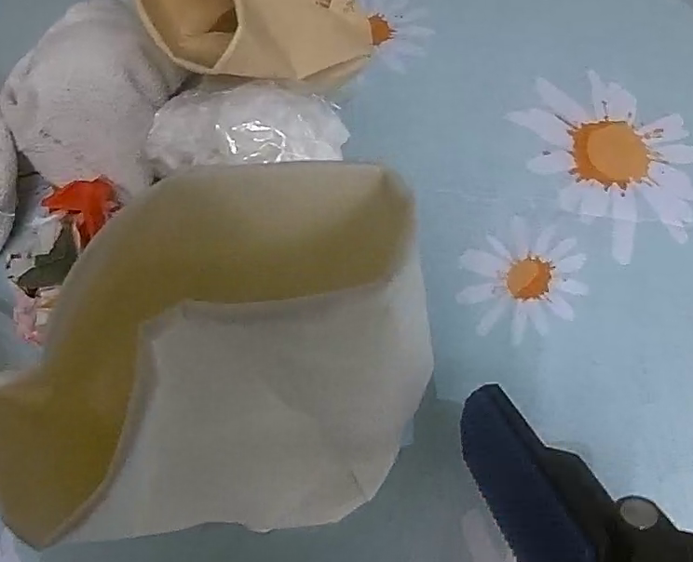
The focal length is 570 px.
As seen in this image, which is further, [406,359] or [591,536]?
[406,359]

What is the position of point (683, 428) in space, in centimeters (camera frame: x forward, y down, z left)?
(12.9, 3.9, -9.1)

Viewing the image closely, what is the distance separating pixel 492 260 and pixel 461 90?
0.213 ft

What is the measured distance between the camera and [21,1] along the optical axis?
293 millimetres

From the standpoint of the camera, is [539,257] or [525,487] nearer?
[525,487]

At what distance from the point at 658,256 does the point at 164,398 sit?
0.454 feet

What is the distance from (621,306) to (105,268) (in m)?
0.131

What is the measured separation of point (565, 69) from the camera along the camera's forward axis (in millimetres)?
182

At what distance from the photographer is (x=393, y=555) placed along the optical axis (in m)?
0.132

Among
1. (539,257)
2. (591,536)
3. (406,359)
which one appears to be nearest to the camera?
(591,536)

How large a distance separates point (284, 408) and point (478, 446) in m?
0.040

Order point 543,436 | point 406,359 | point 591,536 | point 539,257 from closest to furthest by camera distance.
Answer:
point 591,536 < point 406,359 < point 543,436 < point 539,257

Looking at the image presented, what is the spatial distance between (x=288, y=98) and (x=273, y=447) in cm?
9.4

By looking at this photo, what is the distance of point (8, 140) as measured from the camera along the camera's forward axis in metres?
0.173

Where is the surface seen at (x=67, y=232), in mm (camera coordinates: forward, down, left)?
(150, -14, 80)

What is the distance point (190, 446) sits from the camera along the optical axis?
9.0 cm

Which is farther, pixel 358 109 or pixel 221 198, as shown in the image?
pixel 358 109

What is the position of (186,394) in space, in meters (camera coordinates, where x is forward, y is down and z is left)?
(0.086, 0.018, 0.024)

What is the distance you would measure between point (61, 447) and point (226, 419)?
2.8 centimetres

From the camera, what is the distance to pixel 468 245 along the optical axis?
0.537 feet

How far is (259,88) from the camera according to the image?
0.148 metres

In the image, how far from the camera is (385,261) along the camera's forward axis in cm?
8.3

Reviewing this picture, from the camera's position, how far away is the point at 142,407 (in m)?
0.080
